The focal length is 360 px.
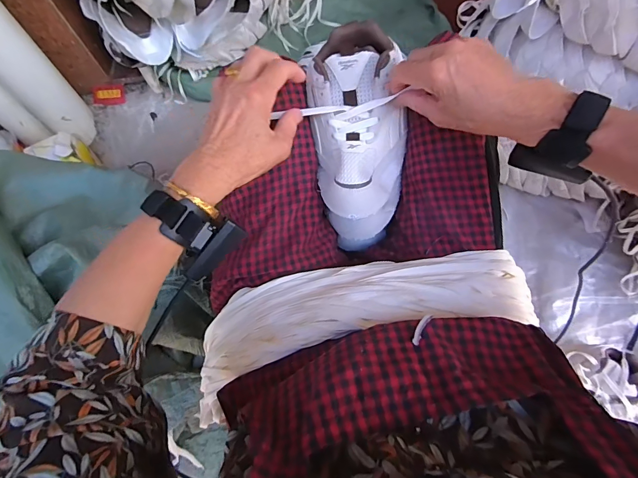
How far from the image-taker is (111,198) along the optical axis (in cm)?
71.2

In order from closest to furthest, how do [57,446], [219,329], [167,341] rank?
[57,446]
[219,329]
[167,341]

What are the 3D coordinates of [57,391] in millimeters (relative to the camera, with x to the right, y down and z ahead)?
(-177, 103, 242)

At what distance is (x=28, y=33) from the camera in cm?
80.7

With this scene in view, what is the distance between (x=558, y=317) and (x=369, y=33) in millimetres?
663

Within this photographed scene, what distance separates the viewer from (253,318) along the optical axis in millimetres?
388

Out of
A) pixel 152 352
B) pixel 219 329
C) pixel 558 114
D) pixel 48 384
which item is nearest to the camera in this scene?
pixel 48 384

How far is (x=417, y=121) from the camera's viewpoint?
41.4cm

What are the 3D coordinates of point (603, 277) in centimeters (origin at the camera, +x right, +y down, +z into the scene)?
(59.5, 8.0, 74.7)

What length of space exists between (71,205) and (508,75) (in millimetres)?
744

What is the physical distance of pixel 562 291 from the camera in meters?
0.74

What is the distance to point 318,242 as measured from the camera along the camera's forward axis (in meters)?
0.44

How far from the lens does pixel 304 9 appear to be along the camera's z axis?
3.224 feet

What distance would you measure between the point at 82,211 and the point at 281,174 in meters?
0.50

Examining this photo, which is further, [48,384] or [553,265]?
[553,265]

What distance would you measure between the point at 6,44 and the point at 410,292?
0.95 m

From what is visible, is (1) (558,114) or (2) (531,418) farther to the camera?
(1) (558,114)

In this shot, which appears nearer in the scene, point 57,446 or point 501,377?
point 57,446

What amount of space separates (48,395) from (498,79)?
423 millimetres

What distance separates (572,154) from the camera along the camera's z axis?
300 mm

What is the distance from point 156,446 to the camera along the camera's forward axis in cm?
26.7

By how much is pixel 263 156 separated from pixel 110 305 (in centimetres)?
17.9

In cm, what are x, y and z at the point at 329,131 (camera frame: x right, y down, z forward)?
(1.2, -12.2, 40.4)
